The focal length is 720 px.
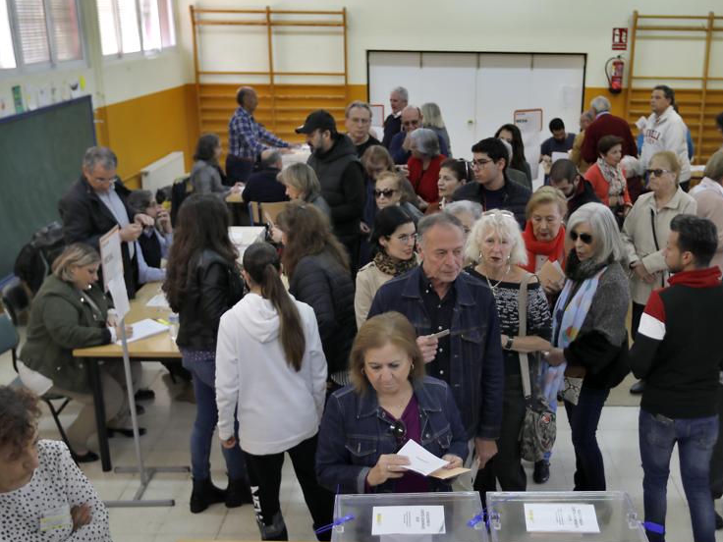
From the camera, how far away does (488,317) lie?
277 centimetres

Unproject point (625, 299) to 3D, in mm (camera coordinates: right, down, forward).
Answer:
(1138, 127, 3005)

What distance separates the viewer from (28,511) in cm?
218

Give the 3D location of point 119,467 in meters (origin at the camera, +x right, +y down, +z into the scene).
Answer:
(-1.35, 1.11, 4.35)

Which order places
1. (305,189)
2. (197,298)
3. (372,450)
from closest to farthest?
(372,450)
(197,298)
(305,189)

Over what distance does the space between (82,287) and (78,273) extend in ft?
0.35

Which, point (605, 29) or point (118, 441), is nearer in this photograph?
point (118, 441)

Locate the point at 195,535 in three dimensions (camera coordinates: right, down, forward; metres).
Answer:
(-0.81, 1.32, 3.79)

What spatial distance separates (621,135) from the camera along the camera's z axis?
20.7ft

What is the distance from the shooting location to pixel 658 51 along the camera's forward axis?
10.1m

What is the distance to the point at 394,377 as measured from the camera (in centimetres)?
232

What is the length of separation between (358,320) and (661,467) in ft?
4.79

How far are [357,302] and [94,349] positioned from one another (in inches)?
65.3

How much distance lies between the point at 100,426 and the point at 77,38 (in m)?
5.14

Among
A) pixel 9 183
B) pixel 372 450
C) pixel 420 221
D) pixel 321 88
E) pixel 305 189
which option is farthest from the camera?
pixel 321 88

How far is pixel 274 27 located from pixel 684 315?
30.4ft

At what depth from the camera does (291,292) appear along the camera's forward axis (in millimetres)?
3404

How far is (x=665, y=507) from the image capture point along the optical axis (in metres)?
3.07

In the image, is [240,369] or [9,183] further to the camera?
[9,183]

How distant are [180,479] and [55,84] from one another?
4.70 metres

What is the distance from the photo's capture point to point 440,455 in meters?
2.43

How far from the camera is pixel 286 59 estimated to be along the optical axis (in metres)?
10.9

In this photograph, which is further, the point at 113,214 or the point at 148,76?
the point at 148,76
